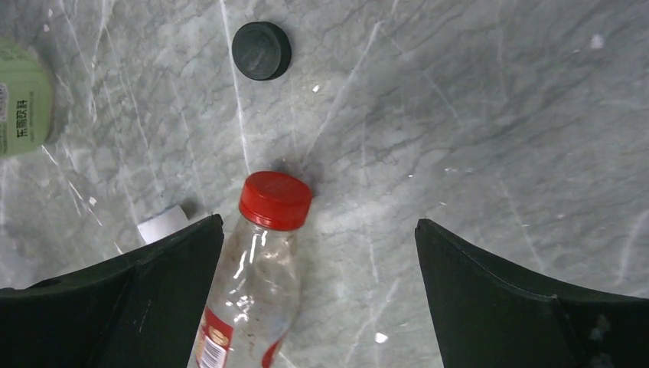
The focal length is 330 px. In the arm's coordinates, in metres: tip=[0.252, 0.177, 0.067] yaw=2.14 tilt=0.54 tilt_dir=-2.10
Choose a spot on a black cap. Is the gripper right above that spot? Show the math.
Black cap: pixel (260, 42)
Going straight down, the gripper lands at: (346, 177)
Error right in the image ≈ -0.043 m
Error up in the image ≈ 0.076 m
Image right, in the arm's axes = (cos(yaw), sin(yaw)) = (cos(2.14), sin(2.14)) = (-0.539, 0.842)
Image up, in the arm's axes = (-sin(yaw), cos(yaw)) = (-0.842, -0.539)
Move = error right × image right + error up × image up = -0.043 × (-0.539, 0.842) + 0.076 × (-0.842, -0.539) = (-0.041, -0.077) m
Goal = tip + move = (0.252, 0.177) + (-0.041, -0.077) = (0.211, 0.100) m
Distance to move = √((-0.041)² + (-0.077)²) = 0.087 m
Lined up (within 0.02 m)? 0.087 ≥ 0.02, so no
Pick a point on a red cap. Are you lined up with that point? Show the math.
Red cap: pixel (275, 195)
Going straight down, the gripper lands at: (346, 177)
Error right in the image ≈ -0.031 m
Error up in the image ≈ 0.000 m
Image right, in the arm's axes = (cos(yaw), sin(yaw)) = (cos(2.14), sin(2.14)) = (-0.539, 0.842)
Image up, in the arm's axes = (-sin(yaw), cos(yaw)) = (-0.842, -0.539)
Move = error right × image right + error up × image up = -0.031 × (-0.539, 0.842) + 0.000 × (-0.842, -0.539) = (0.017, -0.026) m
Goal = tip + move = (0.252, 0.177) + (0.017, -0.026) = (0.269, 0.151) m
Distance to move = √(0.017² + (-0.026)²) = 0.031 m
Lined up (within 0.02 m)? 0.031 ≥ 0.02, so no
